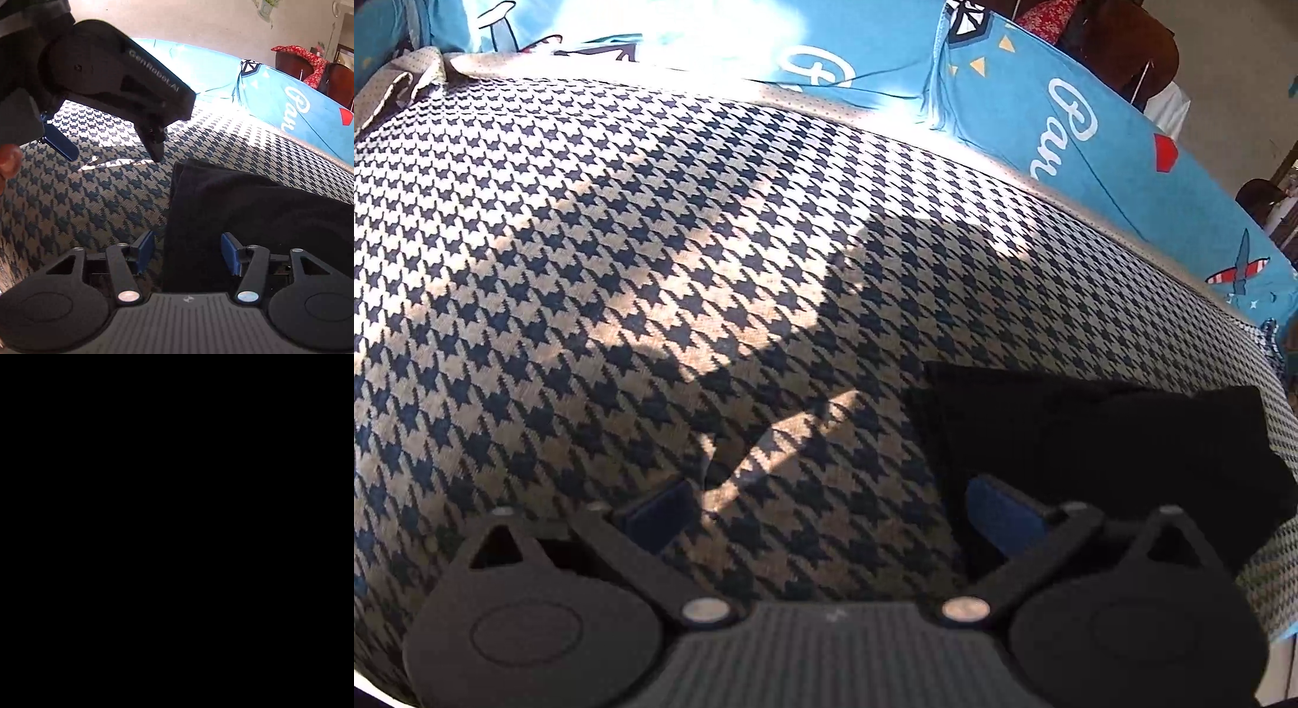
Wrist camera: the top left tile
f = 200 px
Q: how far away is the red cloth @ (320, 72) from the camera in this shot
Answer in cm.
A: 92.3 centimetres.
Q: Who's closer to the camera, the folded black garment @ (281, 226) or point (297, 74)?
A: The folded black garment @ (281, 226).
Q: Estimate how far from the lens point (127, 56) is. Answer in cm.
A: 8.3 centimetres.
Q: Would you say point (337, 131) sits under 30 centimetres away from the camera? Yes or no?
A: No.
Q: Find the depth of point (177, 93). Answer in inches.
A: 4.1 inches.
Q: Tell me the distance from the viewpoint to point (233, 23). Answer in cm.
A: 105.3 centimetres.
